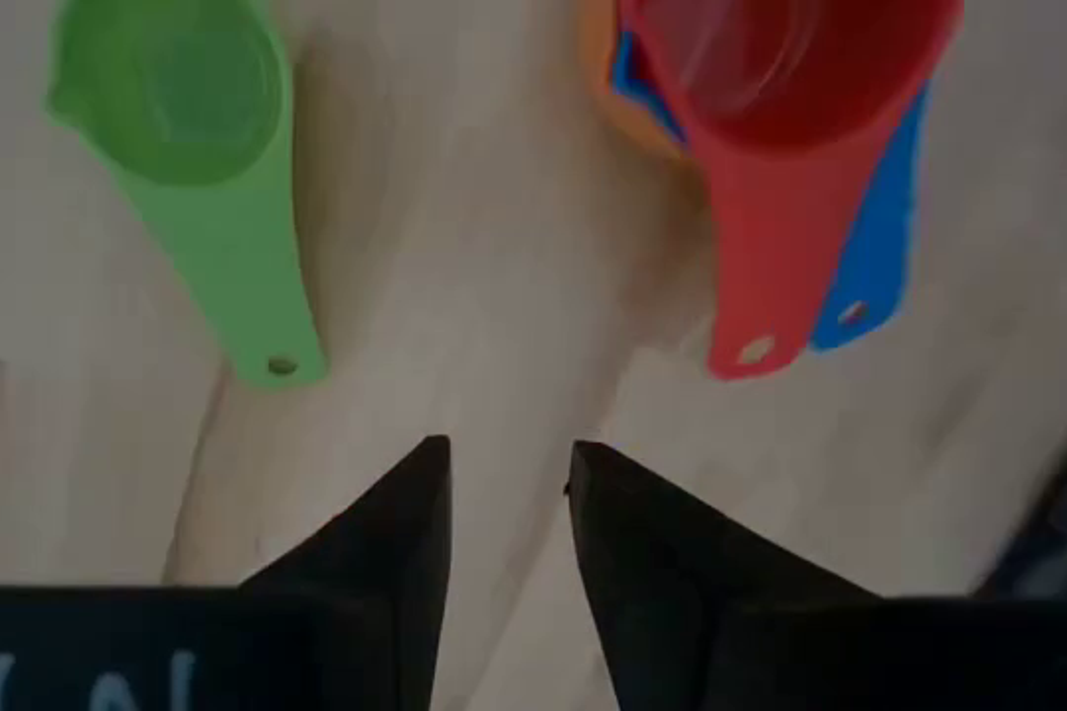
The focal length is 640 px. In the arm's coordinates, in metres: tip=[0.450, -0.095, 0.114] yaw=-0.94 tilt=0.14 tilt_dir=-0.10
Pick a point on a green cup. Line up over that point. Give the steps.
Green cup: at (170, 89)
Where the gripper would land: (461, 335)
Offset right in the image ≈ -0.083 m
Offset up in the image ≈ 0.077 m
Image right, in the arm's axes = (cos(yaw), sin(yaw)) = (cos(-0.94), sin(-0.94)) = (0.590, -0.808)
Image up, in the arm's axes = (-sin(yaw), cos(yaw)) = (0.808, 0.590)
Move = offset right · image right + offset up · image up = -0.083 · (0.590, -0.808) + 0.077 · (0.808, 0.590) = (0.013, 0.112) m
Goal = tip + move = (0.450, -0.095) + (0.013, 0.112) = (0.463, 0.017) m
Distance to move = √(0.013² + 0.112²) = 0.113 m
Lined up to begin with (within 0.02 m)? 0.113 ≥ 0.02, so no
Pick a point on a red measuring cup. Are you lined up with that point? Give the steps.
Red measuring cup: at (789, 78)
Where the gripper would land: (461, 335)
Offset right in the image ≈ 0.091 m
Offset up in the image ≈ 0.081 m
Image right, in the arm's axes = (cos(yaw), sin(yaw)) = (cos(-0.94), sin(-0.94)) = (0.590, -0.808)
Image up, in the arm's axes = (-sin(yaw), cos(yaw)) = (0.808, 0.590)
Move = offset right · image right + offset up · image up = 0.091 · (0.590, -0.808) + 0.081 · (0.808, 0.590) = (0.119, -0.026) m
Goal = tip + move = (0.450, -0.095) + (0.119, -0.026) = (0.569, -0.121) m
Distance to move = √(0.119² + (-0.026)²) = 0.122 m
Lined up (within 0.02 m)? 0.122 ≥ 0.02, so no
